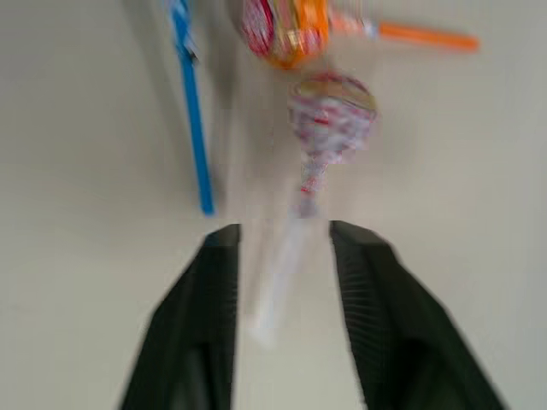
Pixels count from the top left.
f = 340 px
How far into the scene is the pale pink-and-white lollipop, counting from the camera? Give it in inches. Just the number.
4.2
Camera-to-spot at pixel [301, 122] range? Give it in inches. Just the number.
4.3
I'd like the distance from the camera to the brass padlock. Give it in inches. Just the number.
Not found.
